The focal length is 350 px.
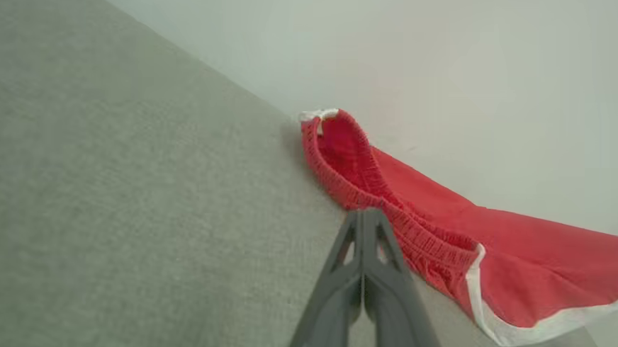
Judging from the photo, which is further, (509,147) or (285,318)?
(509,147)

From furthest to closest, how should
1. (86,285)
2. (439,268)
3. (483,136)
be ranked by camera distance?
(483,136) > (439,268) > (86,285)

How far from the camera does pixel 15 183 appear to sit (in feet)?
0.473

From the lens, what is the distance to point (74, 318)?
0.119 metres

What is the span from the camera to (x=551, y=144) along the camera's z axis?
0.532m

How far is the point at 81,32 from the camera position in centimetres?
26.1

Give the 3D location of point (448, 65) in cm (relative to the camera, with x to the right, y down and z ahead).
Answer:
(19.5, -15.1, 47.1)

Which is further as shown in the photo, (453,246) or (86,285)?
(453,246)

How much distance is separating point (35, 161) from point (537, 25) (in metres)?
0.546

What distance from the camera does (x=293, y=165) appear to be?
29.7 centimetres

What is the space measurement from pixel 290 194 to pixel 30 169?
0.144m

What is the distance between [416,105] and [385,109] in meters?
0.045

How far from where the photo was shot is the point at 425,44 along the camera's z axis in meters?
0.458

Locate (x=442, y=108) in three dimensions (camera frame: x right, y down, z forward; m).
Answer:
(0.200, -0.097, 0.502)

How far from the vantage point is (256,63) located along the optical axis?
1.545 ft

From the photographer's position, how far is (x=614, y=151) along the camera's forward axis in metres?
0.536

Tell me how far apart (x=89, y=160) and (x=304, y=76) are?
0.344 meters

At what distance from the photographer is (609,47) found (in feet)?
1.480

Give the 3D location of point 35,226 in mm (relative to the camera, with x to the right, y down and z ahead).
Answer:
(-99, 20, 135)

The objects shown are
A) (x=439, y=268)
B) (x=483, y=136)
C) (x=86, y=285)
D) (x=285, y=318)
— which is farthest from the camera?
(x=483, y=136)

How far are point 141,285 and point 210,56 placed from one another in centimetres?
38.2

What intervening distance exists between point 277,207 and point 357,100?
0.306 metres
